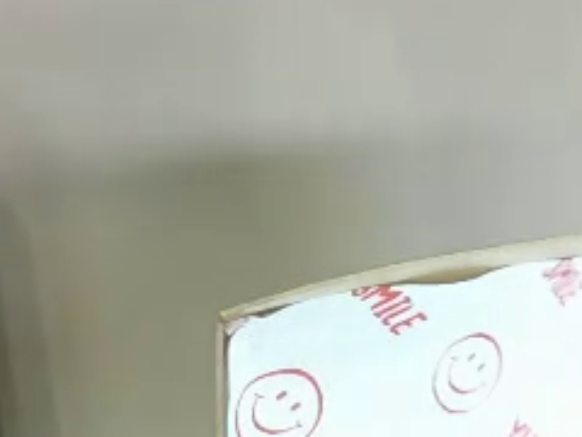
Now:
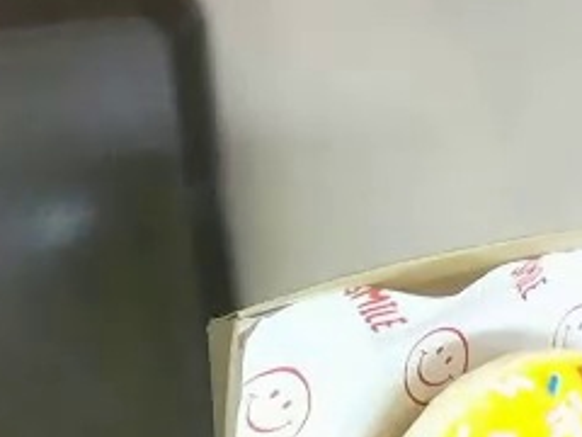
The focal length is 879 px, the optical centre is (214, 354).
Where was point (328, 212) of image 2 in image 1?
[136, 402]
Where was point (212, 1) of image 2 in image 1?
out of view
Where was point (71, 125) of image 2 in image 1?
out of view
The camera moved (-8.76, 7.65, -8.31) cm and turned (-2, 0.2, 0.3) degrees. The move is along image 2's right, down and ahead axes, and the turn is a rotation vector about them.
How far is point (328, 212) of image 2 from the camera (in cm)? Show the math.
Same point in image 1: (136, 402)
Lens distortion: small
Without the rotation = (136, 402) rotated by (2, -0.2, -0.3) degrees = (133, 372)
Shift in x = 133 - 328 = -195 px
Pixels from centre = 133 - 214 = -81 px
Depth = (focal length × move right - pixels from centre × move ahead) / shift = (879 × (-8.76) - (-81) × (-8.31)) / (-195) = (-7700.04 - 673.11) / (-195) = -8373.15 / (-195) = 42.9 cm
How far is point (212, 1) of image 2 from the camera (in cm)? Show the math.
Same point in image 1: out of view, so can't triangulate
Depth ≈ 39.4 cm
